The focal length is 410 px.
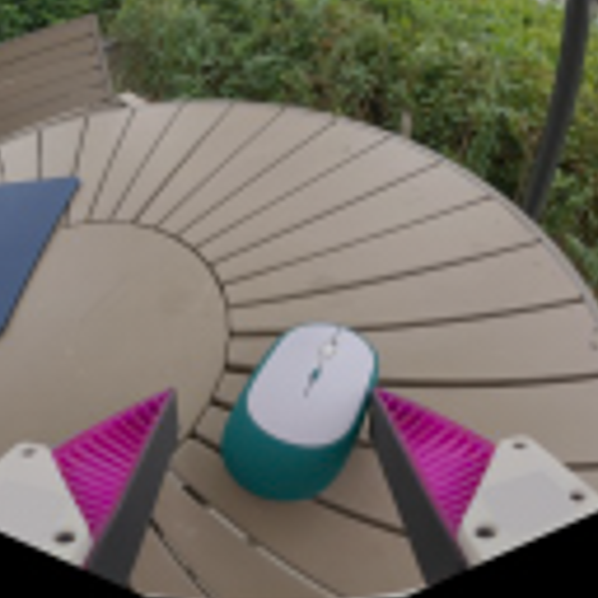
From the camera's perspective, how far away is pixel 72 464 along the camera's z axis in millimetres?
97

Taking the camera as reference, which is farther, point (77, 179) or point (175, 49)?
point (175, 49)

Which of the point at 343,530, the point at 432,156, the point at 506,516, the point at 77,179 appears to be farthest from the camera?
the point at 432,156

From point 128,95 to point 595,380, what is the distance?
1.079 m

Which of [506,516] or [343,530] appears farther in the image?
[343,530]

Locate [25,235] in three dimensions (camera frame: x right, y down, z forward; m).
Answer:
(-0.235, -0.047, 0.293)

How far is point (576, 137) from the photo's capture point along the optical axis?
3.523 ft

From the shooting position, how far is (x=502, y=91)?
1.140m

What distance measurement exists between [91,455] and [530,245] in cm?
34.3

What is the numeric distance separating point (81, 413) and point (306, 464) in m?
0.131

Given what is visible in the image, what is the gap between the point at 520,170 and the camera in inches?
49.37

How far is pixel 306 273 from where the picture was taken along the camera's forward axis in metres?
0.282

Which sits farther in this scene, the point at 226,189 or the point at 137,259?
the point at 226,189

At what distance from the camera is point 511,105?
1139 millimetres

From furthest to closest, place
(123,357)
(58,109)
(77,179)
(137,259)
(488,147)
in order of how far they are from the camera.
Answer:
(488,147), (58,109), (77,179), (137,259), (123,357)

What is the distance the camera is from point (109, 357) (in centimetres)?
22.8

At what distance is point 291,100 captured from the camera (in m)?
1.748

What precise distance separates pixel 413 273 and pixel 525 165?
4.144ft

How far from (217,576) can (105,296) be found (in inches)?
7.68

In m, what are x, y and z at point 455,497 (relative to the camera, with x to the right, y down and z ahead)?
(0.039, 0.051, 0.088)

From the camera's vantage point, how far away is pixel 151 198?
1.110ft

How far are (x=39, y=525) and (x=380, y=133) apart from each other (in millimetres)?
473

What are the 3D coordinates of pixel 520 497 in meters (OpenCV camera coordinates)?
(0.054, 0.051, 0.080)
